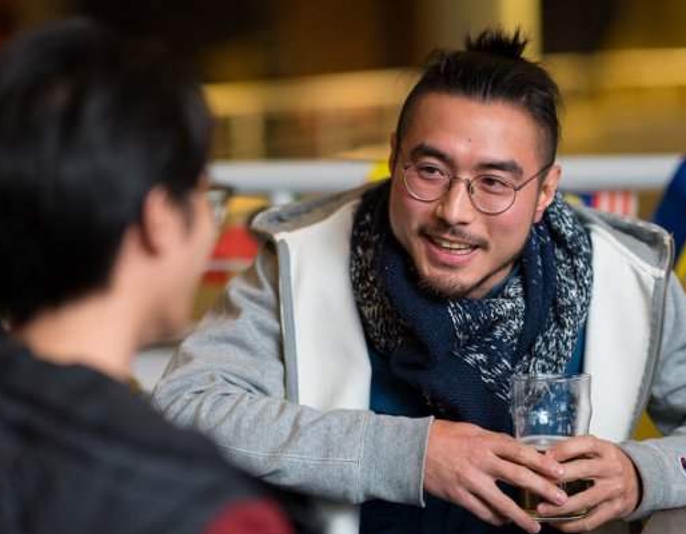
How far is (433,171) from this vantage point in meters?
1.91

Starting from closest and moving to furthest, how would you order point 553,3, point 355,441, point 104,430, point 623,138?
point 104,430, point 355,441, point 623,138, point 553,3

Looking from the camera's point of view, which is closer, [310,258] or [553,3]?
[310,258]

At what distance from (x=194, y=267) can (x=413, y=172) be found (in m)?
0.90

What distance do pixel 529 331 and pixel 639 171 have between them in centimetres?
101

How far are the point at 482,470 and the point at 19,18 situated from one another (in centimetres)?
1180

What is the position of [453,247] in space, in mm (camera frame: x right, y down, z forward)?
(141, -25, 1901)

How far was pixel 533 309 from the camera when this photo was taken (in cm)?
192

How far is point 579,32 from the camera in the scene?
464 inches

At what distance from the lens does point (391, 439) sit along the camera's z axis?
175 cm

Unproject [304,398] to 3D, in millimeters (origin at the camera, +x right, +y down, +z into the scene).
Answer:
(-50, 174, 1953)

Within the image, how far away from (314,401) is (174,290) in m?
0.95

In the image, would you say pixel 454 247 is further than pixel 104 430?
Yes

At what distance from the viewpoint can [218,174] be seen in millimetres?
3059

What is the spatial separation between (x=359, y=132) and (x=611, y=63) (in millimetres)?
2220

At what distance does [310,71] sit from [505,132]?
12.1m

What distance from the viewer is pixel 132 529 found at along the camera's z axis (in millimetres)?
852

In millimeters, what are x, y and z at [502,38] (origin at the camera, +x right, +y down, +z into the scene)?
(218, -313, 2037)

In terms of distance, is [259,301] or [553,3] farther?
[553,3]

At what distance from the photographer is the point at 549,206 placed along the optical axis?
203 cm

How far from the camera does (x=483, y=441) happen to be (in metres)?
1.71

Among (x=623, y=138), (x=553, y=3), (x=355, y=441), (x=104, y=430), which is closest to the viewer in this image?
(x=104, y=430)

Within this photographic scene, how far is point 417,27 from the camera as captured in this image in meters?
13.6
